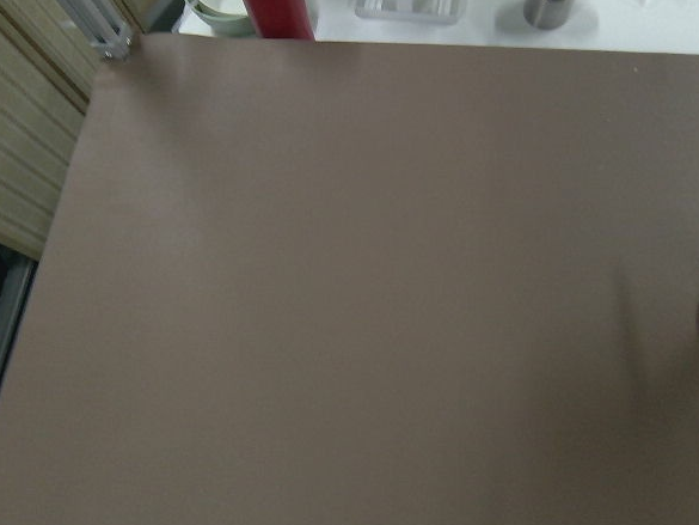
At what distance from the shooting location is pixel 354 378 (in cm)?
45.7

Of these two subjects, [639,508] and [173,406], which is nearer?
[639,508]

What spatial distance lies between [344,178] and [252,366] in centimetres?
18.8

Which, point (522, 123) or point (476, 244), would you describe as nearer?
point (476, 244)

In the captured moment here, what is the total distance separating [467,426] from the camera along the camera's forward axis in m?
0.437

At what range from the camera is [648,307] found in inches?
17.72

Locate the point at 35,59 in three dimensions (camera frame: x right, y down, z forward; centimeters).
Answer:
(-66.1, -42.7, 117.2)

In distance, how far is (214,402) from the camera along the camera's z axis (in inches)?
18.21

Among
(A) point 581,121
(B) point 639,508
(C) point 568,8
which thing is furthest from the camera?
(C) point 568,8

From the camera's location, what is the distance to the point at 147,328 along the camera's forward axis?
0.488 m

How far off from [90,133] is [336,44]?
0.264 meters

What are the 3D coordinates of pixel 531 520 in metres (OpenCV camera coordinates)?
(0.135, 0.193, 0.411)

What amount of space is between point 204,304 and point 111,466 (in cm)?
15.2

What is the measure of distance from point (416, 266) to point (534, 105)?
0.193 m

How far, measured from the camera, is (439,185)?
19.82 inches

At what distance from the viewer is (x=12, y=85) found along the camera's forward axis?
113.8 centimetres

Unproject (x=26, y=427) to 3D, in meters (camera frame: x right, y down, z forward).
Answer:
(-0.275, 0.141, 0.471)

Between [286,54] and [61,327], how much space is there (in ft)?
1.116

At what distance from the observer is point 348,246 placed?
49.3 centimetres

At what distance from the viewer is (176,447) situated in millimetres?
454

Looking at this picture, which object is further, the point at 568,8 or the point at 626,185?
the point at 568,8

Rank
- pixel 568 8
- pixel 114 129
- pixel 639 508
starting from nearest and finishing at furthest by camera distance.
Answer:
pixel 639 508 < pixel 114 129 < pixel 568 8

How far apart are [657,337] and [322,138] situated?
33.8 centimetres
